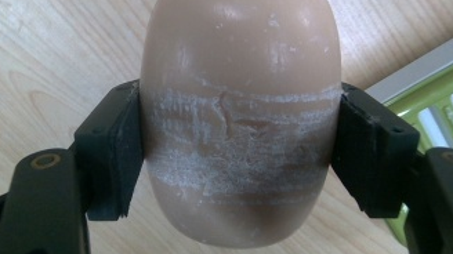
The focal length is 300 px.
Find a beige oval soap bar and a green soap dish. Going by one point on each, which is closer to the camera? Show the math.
Beige oval soap bar: pixel (239, 82), depth: about 7.2 cm
Green soap dish: pixel (445, 93), depth: about 12.0 cm
Comparison: 7.2 < 12.0
Closer to the camera: beige oval soap bar
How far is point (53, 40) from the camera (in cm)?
15.9
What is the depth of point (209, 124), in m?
0.08
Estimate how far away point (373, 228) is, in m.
0.19
